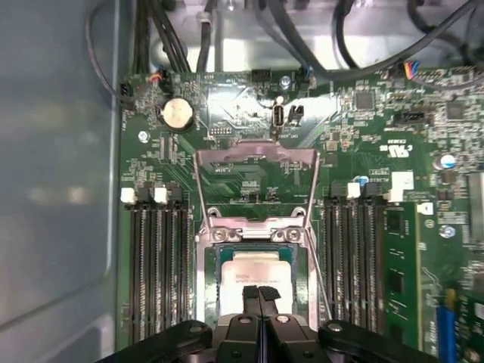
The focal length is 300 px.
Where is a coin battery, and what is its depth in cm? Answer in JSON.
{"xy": [178, 113], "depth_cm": 19.5}
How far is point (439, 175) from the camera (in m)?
0.19
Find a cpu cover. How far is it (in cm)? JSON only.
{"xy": [257, 153], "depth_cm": 19.6}
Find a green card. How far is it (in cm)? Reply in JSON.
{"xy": [397, 280], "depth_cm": 16.8}
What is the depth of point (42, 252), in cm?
13.1
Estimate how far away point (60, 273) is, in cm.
14.3
